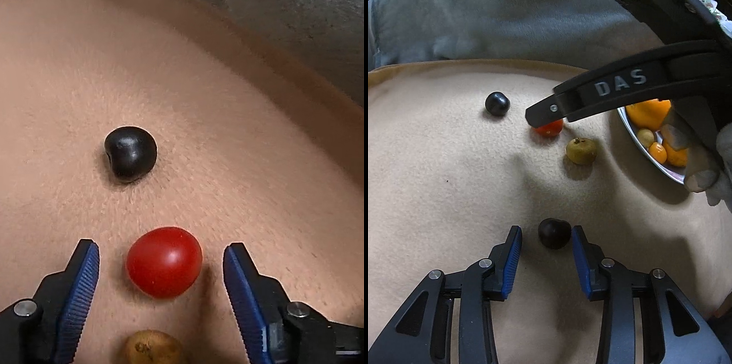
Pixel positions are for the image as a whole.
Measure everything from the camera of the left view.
Prompt: open gripper how much for the small red tomato @ (164, 262)?
Response: roughly 3.3 cm

Prompt: Next, the distance between the small red tomato @ (164, 262) and the brownish-yellow round fruit @ (151, 359).
Response: roughly 4.3 cm

Prompt: Where along the depth axis is the brownish-yellow round fruit @ (151, 359), counting from the camera?
Response: roughly 11.3 cm

